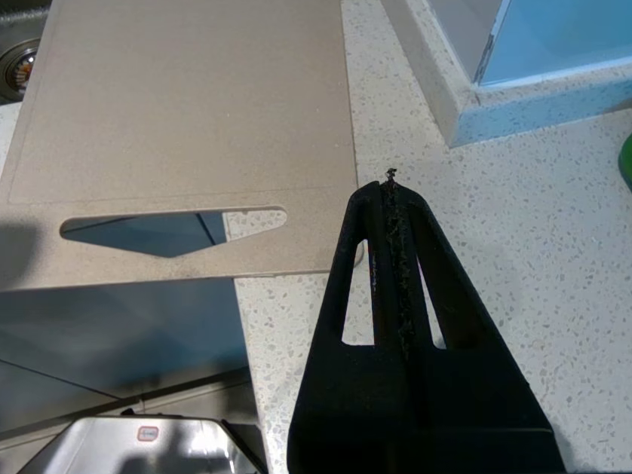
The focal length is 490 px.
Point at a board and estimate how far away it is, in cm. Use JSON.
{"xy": [186, 93], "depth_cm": 37.5}
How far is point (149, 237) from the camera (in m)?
0.339
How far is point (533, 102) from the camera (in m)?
0.337
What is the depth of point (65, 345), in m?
0.624
